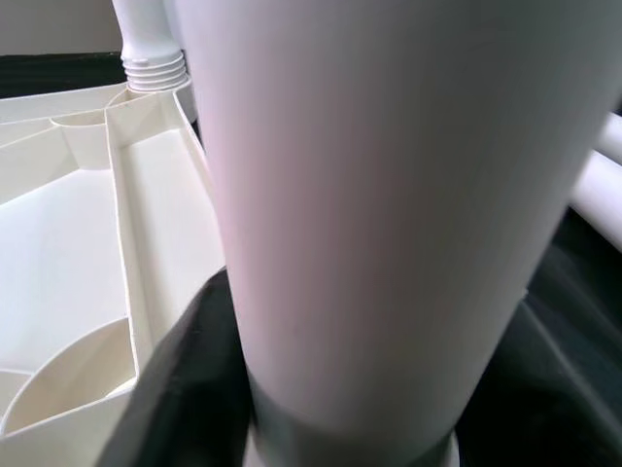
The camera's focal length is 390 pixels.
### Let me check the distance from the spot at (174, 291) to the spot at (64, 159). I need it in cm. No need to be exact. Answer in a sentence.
The spot at (174, 291) and the spot at (64, 159) sit about 16 centimetres from each other.

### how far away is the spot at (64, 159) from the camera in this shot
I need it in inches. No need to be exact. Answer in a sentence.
Seen from the camera, the spot at (64, 159) lies at a depth of 10 inches.

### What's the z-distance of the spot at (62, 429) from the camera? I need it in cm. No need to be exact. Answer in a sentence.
The range from the camera to the spot at (62, 429) is 10 centimetres.

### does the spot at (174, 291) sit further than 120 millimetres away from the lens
Yes.

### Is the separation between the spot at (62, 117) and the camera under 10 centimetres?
No.

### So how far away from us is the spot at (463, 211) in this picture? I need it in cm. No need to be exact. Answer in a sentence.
The range from the camera to the spot at (463, 211) is 5 centimetres.

